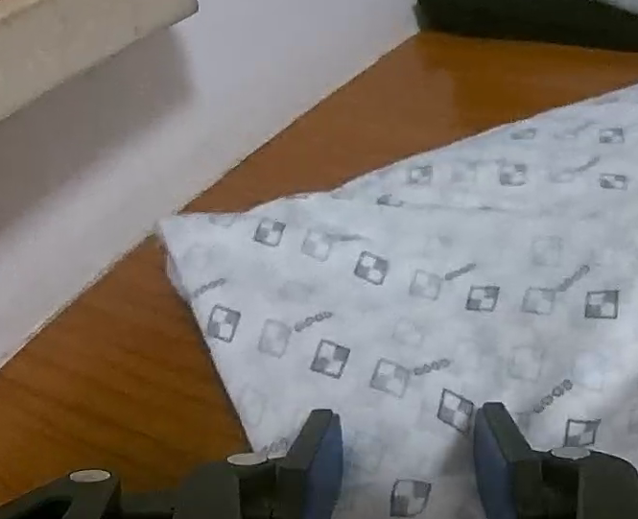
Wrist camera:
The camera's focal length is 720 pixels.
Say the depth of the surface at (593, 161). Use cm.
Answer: 22.7 centimeters.
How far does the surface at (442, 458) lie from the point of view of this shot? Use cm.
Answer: 14.2 centimeters.
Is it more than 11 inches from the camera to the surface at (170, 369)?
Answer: No.
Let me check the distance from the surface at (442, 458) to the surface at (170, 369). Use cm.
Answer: 10.2 centimeters.
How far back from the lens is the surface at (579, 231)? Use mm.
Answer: 196 millimeters.
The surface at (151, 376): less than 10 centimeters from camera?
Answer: No.
